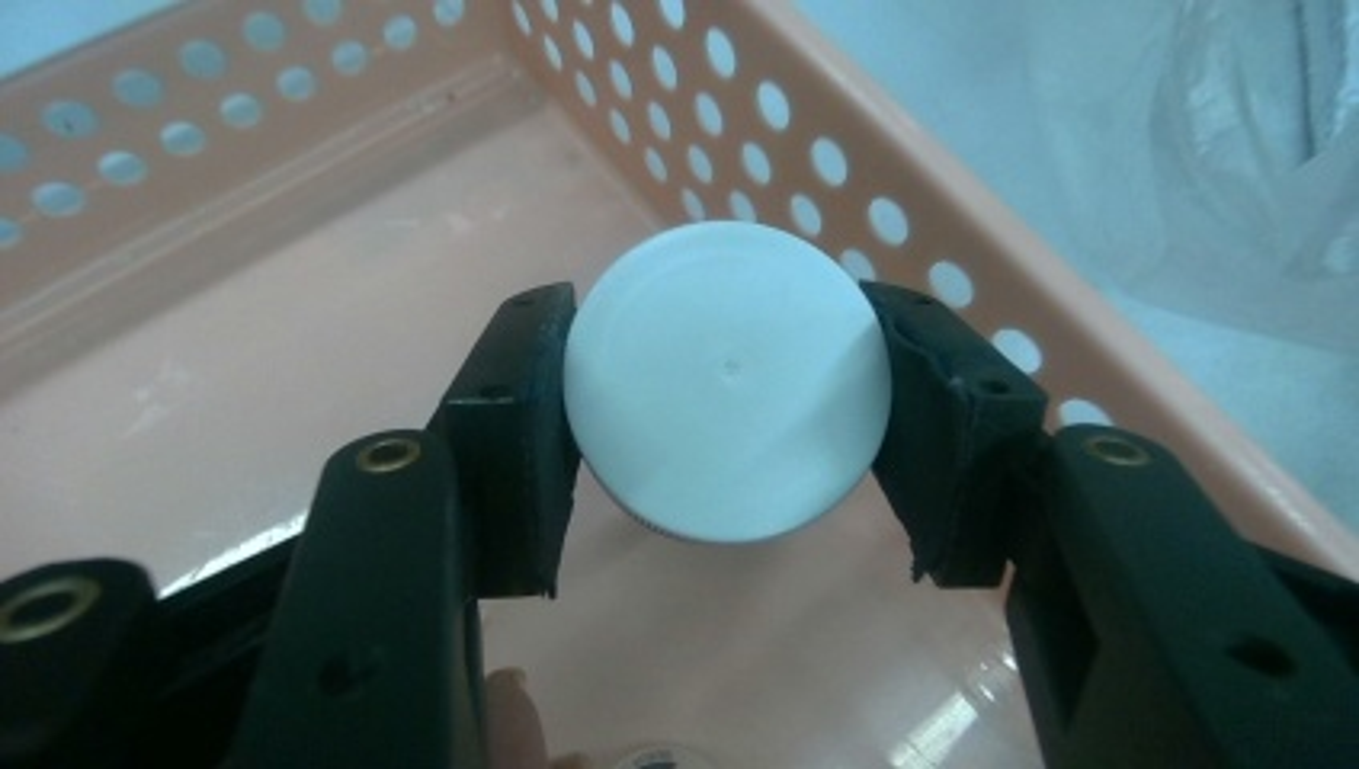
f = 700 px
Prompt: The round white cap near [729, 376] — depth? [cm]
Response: 7.8 centimetres

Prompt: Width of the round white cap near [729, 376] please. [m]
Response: 0.038 metres

